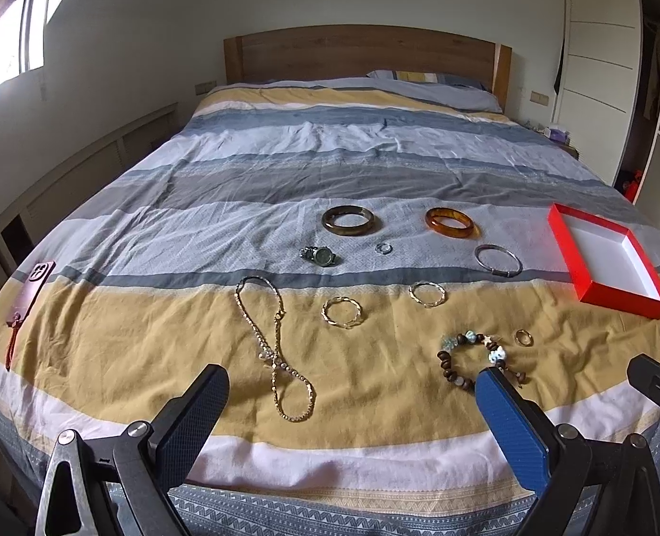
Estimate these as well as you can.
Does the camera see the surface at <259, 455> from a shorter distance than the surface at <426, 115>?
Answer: Yes
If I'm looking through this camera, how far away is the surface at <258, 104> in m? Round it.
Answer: 1.22
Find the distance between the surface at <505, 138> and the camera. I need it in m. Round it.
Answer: 0.92
